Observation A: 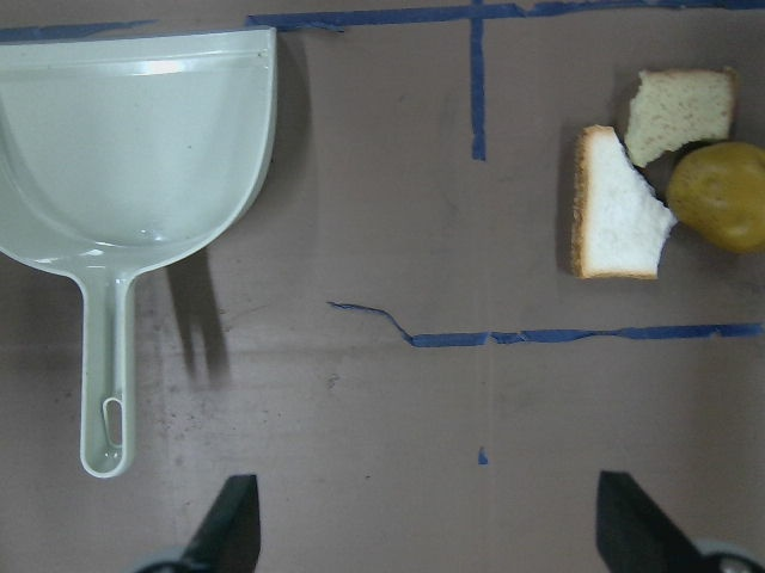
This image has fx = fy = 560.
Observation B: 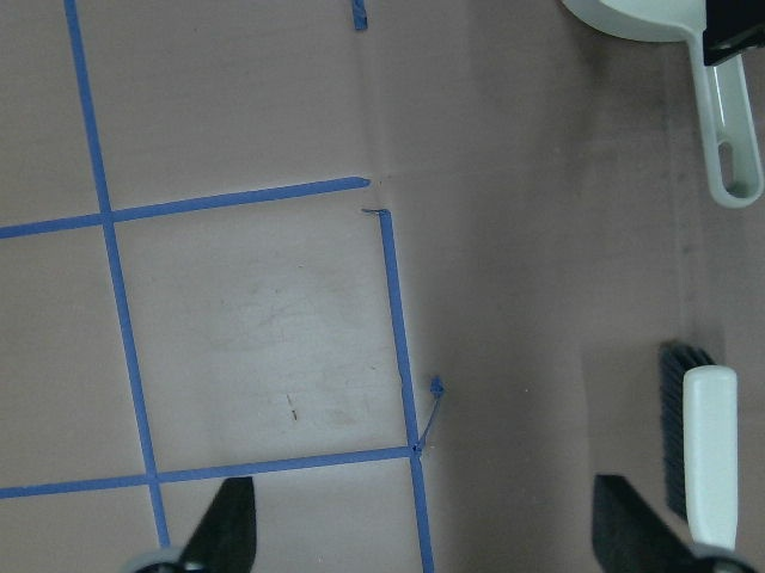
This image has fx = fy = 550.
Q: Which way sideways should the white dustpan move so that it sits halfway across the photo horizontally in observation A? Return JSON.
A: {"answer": "right"}
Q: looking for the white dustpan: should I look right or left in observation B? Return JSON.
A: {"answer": "right"}
